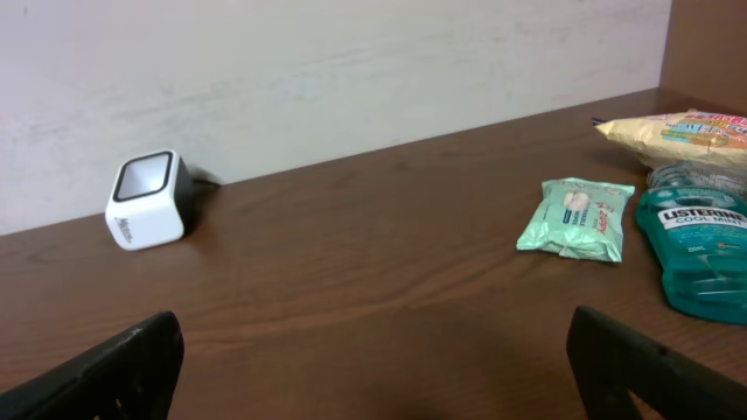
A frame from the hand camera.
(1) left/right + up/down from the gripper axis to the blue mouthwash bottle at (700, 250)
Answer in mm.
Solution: right by 233 millimetres; down by 66 millimetres
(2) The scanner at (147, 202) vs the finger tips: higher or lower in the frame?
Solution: higher
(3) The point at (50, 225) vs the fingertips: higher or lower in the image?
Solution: higher
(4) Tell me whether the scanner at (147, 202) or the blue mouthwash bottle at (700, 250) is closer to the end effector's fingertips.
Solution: the blue mouthwash bottle
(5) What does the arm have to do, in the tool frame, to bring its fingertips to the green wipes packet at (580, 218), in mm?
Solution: right by 183 millimetres; down by 74 millimetres; forward by 227 millimetres
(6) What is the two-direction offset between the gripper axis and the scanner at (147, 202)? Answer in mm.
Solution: left by 268 millimetres; down by 109 millimetres
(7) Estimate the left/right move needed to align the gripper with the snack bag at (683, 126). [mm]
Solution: right by 286 millimetres
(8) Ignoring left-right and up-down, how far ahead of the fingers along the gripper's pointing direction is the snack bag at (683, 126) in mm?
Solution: 275 millimetres
